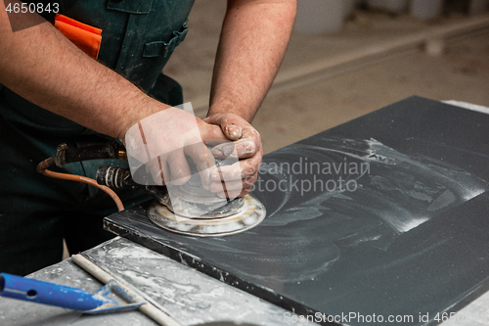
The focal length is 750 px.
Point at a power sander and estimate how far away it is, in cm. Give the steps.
Position in the image: (164, 206)
Opposite edges: (47, 159), (254, 225)
Size in the image = √((254 − 47)² + (225 − 159)²) = 217 px
Real size ≈ 29.1 cm
Distance from the camera = focal length × real size / size in the image = 750 × 29.1 / 217 = 100.6 cm
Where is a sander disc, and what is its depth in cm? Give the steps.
Position in the image: (209, 224)
Opposite edges: (153, 221), (264, 217)
Size in the image = √((264 − 153)² + (221 − 217)²) = 111 px
Real size ≈ 14.7 cm
Distance from the camera = focal length × real size / size in the image = 750 × 14.7 / 111 = 99.3 cm
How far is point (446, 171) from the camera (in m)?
1.097
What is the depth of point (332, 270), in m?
0.885
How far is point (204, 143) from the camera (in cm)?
98.3
